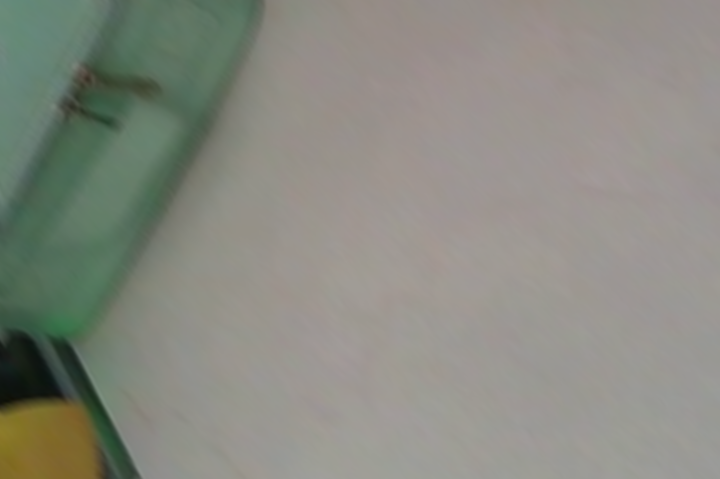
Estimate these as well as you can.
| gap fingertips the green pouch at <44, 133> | 39 centimeters. |
